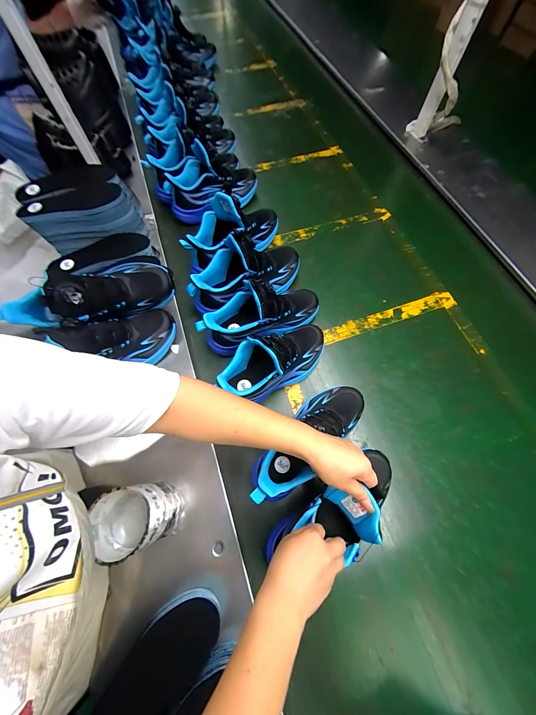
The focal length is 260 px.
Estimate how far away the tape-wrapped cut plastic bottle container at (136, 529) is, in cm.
38.6
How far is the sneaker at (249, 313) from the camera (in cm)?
51.6
